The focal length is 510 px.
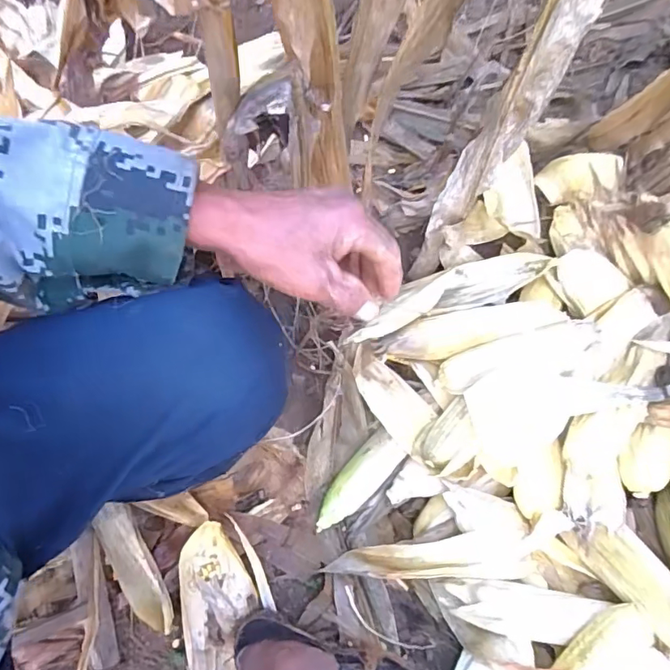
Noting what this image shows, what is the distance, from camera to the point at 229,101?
475mm

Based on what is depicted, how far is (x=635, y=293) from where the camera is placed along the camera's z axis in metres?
0.76

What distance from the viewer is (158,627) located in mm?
672

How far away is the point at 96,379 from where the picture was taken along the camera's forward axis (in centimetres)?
30.8

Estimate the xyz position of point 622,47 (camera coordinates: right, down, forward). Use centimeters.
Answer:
(53.8, -53.5, 107.3)

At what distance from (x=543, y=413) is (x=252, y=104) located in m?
0.53

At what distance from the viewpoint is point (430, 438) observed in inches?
28.78

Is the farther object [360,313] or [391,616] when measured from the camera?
[391,616]

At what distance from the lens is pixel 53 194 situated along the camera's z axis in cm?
29.6

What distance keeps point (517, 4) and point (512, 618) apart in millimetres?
975

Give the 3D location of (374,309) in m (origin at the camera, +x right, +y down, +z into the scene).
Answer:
(0.029, -0.018, 0.403)

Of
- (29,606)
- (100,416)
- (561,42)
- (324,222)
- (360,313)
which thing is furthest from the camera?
(29,606)

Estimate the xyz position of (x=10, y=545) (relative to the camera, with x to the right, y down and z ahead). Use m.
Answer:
(-0.248, 0.161, 0.362)

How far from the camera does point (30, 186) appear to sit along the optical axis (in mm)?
292

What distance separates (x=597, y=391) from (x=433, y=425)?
0.690 feet

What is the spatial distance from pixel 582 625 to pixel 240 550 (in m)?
0.47

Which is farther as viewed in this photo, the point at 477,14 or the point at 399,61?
the point at 477,14

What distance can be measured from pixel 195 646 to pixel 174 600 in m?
0.07

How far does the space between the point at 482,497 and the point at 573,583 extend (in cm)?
17.6

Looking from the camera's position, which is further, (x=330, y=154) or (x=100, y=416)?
(x=330, y=154)

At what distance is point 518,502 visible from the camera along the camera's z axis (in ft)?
2.34

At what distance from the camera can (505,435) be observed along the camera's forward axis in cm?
73.0

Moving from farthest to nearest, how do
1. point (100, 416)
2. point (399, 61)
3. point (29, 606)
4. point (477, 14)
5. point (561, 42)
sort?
1. point (477, 14)
2. point (29, 606)
3. point (399, 61)
4. point (561, 42)
5. point (100, 416)
